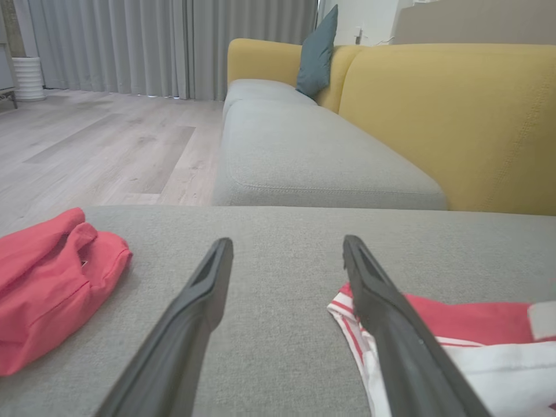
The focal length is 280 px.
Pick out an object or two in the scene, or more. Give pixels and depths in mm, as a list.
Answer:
- garment (494, 342): 207 mm
- teal pillow (318, 54): 1735 mm
- sofa seat (291, 150): 724 mm

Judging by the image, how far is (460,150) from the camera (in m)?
0.702

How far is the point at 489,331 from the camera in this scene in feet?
0.709

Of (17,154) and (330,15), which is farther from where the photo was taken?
(330,15)

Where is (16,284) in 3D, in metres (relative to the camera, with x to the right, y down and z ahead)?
(-0.208, 0.061, 0.220)

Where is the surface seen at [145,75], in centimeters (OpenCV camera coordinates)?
(-152.1, -153.8, 332.4)

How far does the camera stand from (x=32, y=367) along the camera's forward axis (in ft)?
0.626

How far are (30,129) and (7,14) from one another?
4.598ft

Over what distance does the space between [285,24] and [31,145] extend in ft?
9.320

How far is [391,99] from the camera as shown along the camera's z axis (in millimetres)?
1042

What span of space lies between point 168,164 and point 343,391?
1542mm

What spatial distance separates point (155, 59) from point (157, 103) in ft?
2.213

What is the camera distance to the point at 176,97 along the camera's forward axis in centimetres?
344.4

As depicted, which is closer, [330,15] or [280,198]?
[280,198]

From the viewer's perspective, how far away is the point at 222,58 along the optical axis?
132.49 inches

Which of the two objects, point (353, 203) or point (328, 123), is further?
point (328, 123)

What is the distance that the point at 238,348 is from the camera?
213 millimetres

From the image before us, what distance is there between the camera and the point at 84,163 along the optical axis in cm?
144.9
